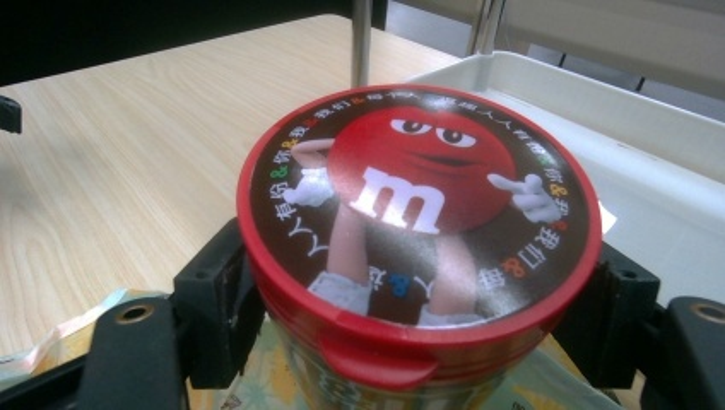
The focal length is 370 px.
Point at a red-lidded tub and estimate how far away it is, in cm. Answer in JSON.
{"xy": [419, 210], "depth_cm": 6.5}
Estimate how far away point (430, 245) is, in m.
0.06
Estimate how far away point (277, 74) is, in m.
0.48
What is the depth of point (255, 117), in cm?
39.8
